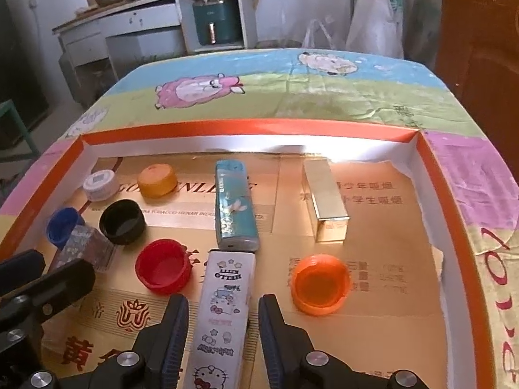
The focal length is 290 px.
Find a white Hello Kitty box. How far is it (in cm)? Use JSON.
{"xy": [213, 370], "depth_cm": 11.9}
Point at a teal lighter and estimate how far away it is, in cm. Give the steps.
Pixel: (234, 225)
Edge pixels: (216, 206), (252, 205)
Apparent size = √((252 - 216)² + (206 - 205)²) = 36 px
Physical size ≈ 2.2 cm
Distance = focal length × physical size / apparent size = 290 × 2.2 / 36 = 17.7 cm
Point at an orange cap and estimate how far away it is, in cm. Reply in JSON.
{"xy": [319, 277], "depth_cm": 14.2}
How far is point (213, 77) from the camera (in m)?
0.374
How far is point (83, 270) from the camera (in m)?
0.134
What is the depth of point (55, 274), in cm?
11.9
